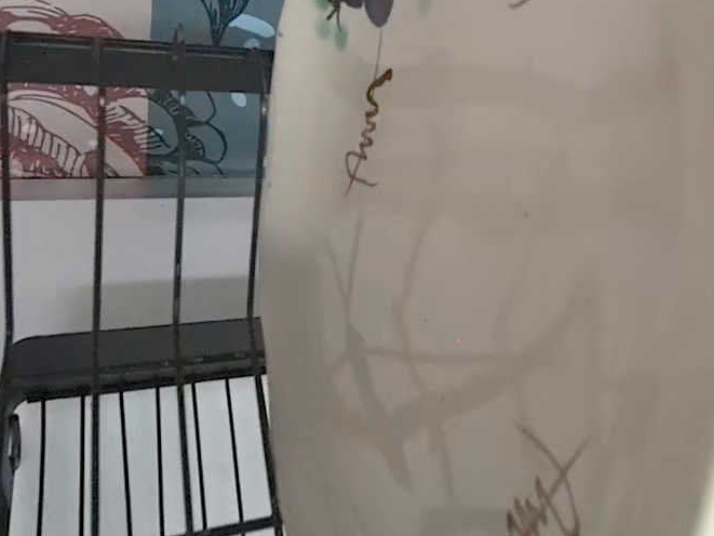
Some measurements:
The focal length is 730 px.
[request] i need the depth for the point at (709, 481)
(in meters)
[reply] 0.08m
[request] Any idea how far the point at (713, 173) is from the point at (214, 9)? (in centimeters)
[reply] 44cm
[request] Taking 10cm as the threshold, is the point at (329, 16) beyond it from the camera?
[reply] yes
